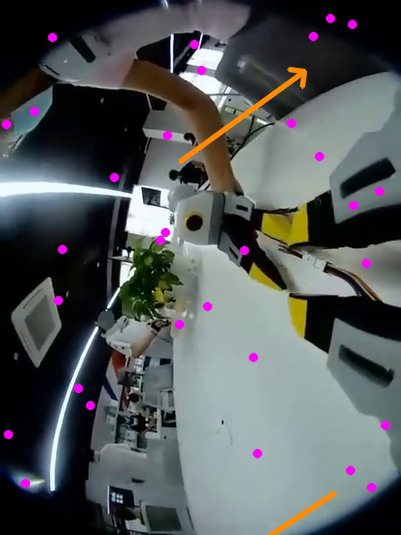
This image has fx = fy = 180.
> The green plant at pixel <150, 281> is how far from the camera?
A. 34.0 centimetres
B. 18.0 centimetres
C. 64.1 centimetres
C
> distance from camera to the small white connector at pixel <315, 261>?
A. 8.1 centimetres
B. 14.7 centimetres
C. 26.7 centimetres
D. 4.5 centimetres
B
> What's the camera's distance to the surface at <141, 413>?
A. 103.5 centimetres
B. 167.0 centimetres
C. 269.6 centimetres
C
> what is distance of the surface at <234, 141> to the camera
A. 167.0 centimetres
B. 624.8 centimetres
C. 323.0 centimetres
C
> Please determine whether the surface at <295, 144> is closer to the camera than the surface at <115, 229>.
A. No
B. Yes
B
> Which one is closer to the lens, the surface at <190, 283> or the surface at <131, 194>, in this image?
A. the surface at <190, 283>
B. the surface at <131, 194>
A
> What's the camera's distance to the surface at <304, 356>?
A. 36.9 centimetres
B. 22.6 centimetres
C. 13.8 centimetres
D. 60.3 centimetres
C
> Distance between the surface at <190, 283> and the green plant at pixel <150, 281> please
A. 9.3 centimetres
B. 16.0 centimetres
B
